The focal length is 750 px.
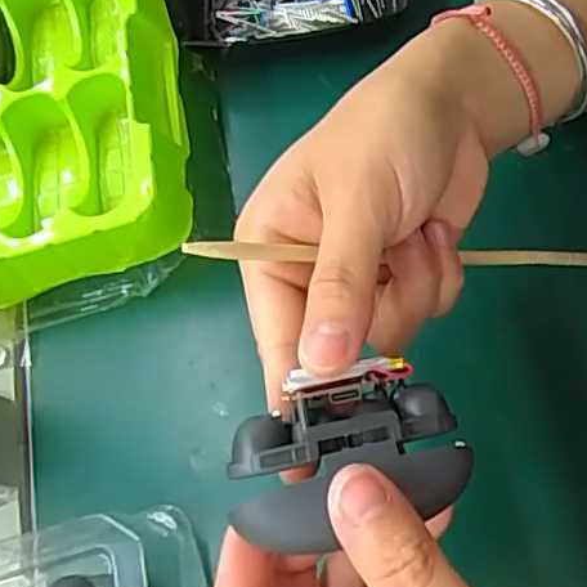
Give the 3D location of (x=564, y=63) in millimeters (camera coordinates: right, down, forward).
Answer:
(107, -91, 276)

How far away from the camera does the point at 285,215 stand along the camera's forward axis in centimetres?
23.0

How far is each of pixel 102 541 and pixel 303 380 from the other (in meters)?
0.123

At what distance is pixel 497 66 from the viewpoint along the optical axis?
258 millimetres

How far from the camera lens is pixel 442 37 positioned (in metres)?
0.251

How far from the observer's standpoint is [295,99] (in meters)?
0.395

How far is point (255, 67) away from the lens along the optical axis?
0.384 m

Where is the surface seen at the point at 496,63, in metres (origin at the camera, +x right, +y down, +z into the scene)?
(0.074, -0.083, 0.258)

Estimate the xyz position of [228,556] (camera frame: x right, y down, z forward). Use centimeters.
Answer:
(-1.5, 7.0, 21.0)

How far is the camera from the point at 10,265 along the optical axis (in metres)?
0.327

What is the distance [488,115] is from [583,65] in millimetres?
60

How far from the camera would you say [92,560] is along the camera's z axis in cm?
29.0

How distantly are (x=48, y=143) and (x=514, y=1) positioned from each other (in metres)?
0.225

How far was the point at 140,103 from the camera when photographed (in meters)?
0.337

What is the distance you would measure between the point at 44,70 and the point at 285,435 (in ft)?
0.862

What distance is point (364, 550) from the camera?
18.3cm
